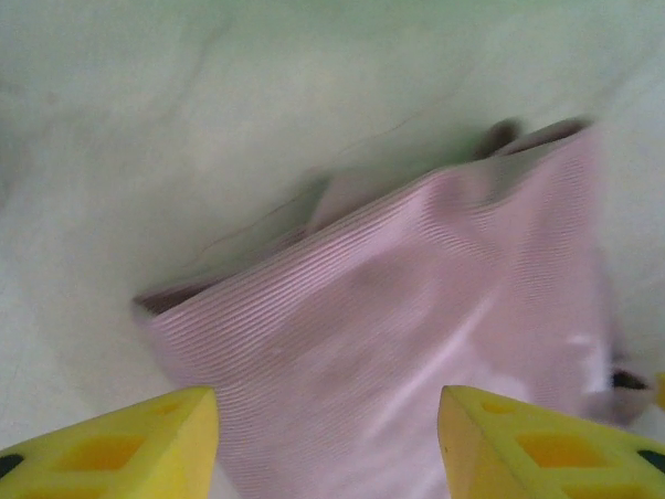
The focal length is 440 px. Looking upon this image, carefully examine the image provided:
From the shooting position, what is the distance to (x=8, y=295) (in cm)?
13.1

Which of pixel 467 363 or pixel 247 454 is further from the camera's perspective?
pixel 467 363

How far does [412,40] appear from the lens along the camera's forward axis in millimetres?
168

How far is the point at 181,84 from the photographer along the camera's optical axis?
139 millimetres

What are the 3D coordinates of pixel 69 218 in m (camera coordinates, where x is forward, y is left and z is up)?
(0.134, 0.083, 0.010)

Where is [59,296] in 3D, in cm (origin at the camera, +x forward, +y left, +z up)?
(13.7, 8.8, -1.5)

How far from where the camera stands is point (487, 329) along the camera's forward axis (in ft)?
0.639

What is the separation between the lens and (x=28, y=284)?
5.23 inches

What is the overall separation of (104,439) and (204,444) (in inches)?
0.79

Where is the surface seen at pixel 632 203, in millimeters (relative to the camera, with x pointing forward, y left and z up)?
(238, -164, 25)

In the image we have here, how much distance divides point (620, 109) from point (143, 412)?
252 millimetres

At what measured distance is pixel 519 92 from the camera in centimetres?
19.3

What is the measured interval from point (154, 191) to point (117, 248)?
0.022m

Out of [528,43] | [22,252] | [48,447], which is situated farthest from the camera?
[528,43]

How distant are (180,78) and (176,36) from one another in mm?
13

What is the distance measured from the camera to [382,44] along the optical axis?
0.163 metres

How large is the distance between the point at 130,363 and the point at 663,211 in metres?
0.286

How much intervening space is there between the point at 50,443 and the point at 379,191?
0.134m

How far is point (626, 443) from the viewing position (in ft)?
0.218

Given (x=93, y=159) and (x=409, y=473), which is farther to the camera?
(x=409, y=473)

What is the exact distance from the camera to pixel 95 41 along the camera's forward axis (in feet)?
0.417

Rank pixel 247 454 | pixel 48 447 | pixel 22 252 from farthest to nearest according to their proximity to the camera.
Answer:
pixel 247 454 → pixel 22 252 → pixel 48 447

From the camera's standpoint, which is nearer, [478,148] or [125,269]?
[125,269]
